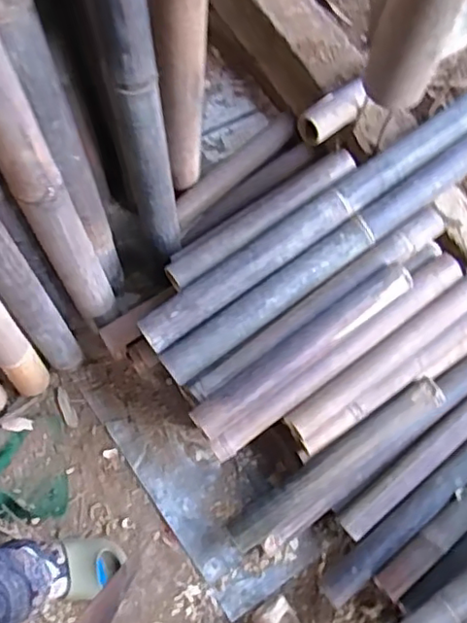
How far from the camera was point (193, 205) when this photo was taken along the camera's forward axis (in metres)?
1.355

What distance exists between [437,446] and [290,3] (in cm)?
103.2

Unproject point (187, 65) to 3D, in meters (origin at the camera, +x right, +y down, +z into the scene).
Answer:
(-0.071, -0.392, 0.990)

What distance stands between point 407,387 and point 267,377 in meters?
0.317

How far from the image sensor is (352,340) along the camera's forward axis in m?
1.151

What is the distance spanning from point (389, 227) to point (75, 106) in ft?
2.149

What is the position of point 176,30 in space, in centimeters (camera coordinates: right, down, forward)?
(-8.3, -41.4, 91.6)

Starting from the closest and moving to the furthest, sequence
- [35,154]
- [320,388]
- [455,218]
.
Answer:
[35,154] < [320,388] < [455,218]

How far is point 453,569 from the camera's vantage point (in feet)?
3.730

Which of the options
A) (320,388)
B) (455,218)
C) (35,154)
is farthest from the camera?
(455,218)

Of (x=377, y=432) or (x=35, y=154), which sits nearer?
(x=35, y=154)

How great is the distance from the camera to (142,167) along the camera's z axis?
1021mm

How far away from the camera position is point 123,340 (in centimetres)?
125.4

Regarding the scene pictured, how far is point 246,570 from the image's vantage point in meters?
1.221

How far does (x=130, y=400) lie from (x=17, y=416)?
0.745ft

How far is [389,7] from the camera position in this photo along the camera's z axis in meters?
0.903

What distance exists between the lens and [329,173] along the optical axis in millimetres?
1221

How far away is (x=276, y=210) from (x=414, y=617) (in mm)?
767

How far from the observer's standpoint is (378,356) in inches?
44.72

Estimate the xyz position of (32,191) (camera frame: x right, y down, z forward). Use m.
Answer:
(-0.295, -0.176, 0.926)

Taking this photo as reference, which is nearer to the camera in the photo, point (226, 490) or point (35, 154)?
point (35, 154)

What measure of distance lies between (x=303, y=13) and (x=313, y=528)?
3.660 ft
